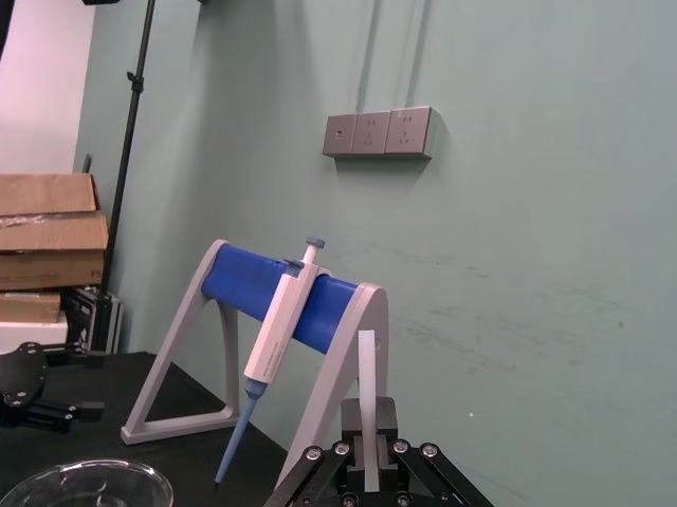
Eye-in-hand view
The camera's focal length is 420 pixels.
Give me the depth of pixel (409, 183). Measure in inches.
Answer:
31.9 inches.
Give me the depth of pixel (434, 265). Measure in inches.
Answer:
29.9 inches.
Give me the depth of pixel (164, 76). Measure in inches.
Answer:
63.8 inches.
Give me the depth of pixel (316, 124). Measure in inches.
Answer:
39.5 inches.
